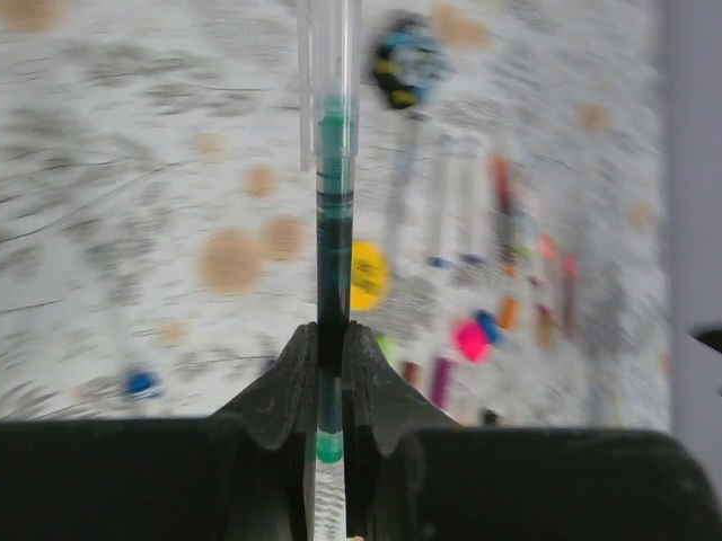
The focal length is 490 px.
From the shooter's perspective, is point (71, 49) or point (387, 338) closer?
point (71, 49)

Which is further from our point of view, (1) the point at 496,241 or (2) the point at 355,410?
(1) the point at 496,241

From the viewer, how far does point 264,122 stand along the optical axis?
0.993ft

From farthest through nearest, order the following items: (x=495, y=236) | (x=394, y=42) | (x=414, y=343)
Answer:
(x=495, y=236), (x=414, y=343), (x=394, y=42)

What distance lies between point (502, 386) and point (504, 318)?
6.6cm

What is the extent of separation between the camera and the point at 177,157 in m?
0.27

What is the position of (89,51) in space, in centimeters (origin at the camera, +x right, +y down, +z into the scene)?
(-13.6, -11.0, 23.8)

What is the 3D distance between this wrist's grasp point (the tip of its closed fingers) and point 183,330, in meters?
0.15

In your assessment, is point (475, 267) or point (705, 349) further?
point (705, 349)

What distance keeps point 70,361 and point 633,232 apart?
0.70 m

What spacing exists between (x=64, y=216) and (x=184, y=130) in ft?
0.26

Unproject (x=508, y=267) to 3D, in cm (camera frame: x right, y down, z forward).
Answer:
(14.3, -0.2, 47.9)

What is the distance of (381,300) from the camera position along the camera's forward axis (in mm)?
368

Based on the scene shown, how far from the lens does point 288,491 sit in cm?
5.0

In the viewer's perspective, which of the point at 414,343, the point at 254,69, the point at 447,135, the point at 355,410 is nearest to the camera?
the point at 355,410

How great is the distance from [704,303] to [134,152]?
0.82 metres

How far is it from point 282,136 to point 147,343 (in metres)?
0.15

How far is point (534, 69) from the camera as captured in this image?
0.51 metres

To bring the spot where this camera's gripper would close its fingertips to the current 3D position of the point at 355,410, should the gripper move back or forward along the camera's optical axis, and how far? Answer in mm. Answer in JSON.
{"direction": "back", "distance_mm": 68}

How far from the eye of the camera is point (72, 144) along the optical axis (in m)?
0.23

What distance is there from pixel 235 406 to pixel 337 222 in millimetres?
52

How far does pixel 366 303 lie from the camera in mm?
352

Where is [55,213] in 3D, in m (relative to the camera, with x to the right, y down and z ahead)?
(-0.147, -0.027, 0.228)

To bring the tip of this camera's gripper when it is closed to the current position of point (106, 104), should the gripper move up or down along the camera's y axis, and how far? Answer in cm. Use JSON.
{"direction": "up", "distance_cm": 10.5}

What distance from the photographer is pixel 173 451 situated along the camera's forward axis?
3.2 centimetres

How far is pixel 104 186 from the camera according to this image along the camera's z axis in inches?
9.52

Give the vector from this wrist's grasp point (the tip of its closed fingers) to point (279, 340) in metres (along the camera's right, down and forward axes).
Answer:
(-0.045, 0.025, 0.160)
